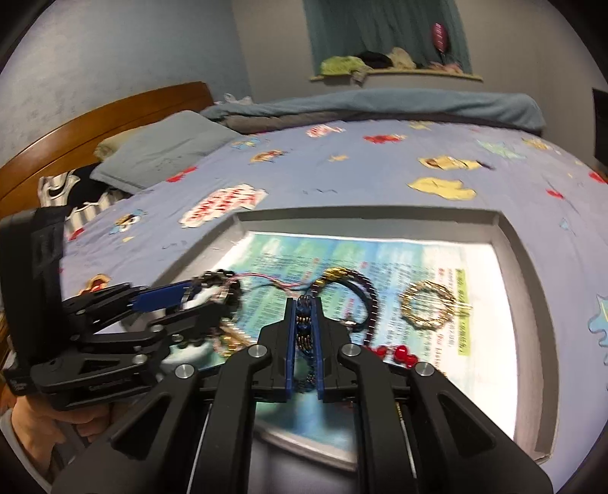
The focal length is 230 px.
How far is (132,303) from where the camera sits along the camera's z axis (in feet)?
0.487

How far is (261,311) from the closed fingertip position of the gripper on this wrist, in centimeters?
6.0

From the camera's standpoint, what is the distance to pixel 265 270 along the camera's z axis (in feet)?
0.726

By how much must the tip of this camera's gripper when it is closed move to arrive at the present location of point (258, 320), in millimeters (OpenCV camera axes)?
(-34, 18, 42)

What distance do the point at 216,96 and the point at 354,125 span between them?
147.5 cm

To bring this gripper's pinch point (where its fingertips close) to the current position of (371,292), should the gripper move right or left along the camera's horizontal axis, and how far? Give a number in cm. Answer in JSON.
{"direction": "right", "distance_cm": 5.0}

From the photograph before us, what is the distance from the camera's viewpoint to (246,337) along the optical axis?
0.150 meters

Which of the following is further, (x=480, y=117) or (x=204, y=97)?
(x=204, y=97)

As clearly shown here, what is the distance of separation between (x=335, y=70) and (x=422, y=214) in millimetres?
2155

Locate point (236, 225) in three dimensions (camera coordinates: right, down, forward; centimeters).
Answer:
(-8.0, -3.0, 28.3)

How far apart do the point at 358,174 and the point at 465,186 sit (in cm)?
18.4

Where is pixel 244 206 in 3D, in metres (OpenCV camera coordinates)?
(-0.092, -0.069, 0.367)

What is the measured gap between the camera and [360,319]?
15.0 cm

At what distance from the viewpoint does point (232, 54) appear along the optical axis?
64.08 inches

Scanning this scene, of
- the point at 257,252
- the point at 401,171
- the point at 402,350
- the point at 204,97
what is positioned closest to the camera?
the point at 402,350

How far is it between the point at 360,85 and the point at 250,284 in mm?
2218

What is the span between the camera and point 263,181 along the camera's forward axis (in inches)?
18.00

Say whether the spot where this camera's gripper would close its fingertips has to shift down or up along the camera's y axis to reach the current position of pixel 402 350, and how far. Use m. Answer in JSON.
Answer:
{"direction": "down", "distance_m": 0.022}

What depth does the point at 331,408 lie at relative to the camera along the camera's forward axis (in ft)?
0.338

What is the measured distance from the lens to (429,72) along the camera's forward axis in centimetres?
138.1

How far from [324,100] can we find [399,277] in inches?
41.90

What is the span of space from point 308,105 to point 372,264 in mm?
1058

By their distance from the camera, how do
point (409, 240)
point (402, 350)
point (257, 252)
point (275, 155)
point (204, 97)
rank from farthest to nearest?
point (204, 97), point (275, 155), point (257, 252), point (409, 240), point (402, 350)

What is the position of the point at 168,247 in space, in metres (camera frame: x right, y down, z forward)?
(-0.200, -0.002, 0.315)

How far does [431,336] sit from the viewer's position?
0.123m

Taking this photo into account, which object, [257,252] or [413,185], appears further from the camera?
[413,185]

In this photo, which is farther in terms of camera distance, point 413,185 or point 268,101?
point 268,101
